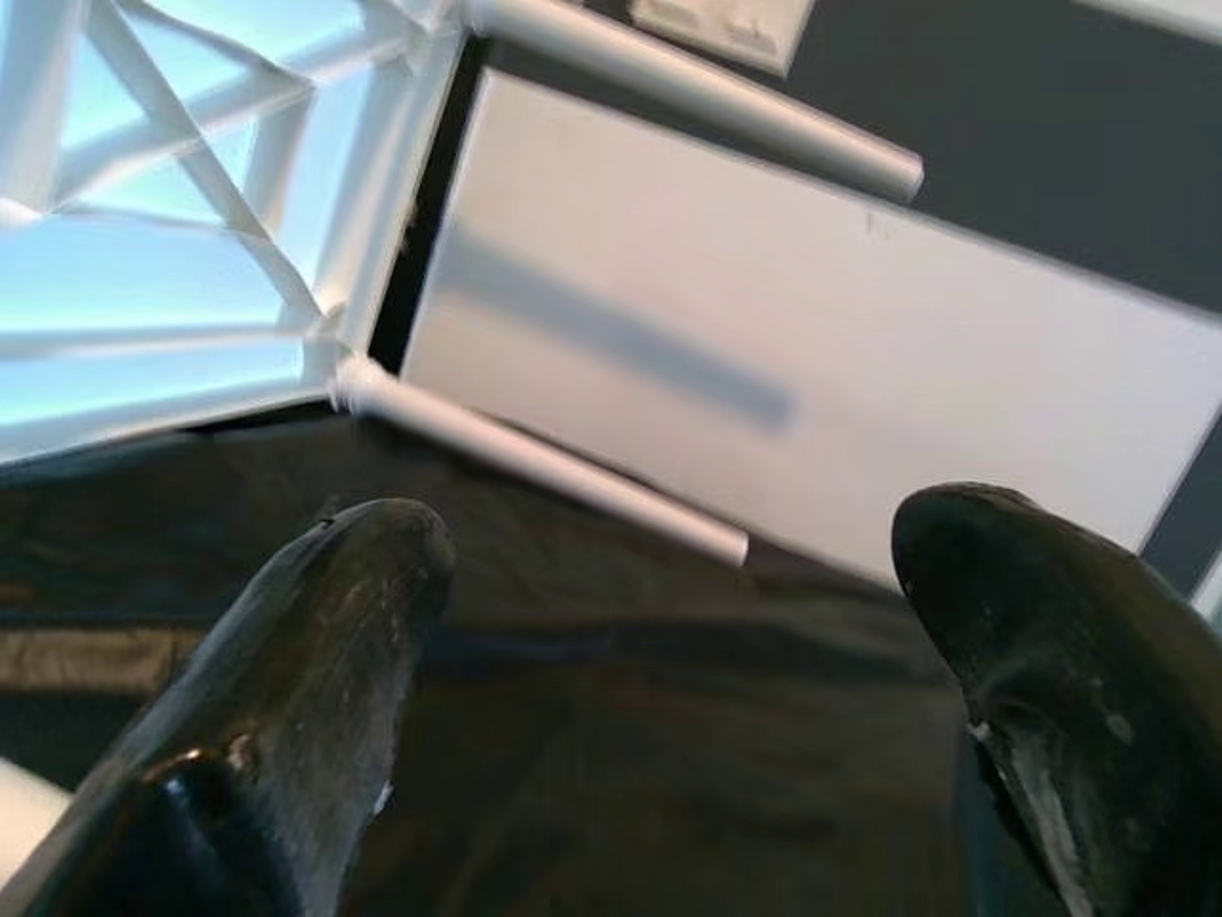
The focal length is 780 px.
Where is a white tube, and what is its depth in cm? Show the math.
Position in the image: (367, 390)
Edge pixels: (336, 376), (746, 539)
Size in the image = √((746 - 336)² + (539 - 376)²) = 441 px
Real size ≈ 37.4 cm
Distance = focal length × real size / size in the image = 780 × 37.4 / 441 = 66.1 cm
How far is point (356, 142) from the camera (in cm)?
54.4
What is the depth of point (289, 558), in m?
0.075
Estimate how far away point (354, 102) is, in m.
0.520
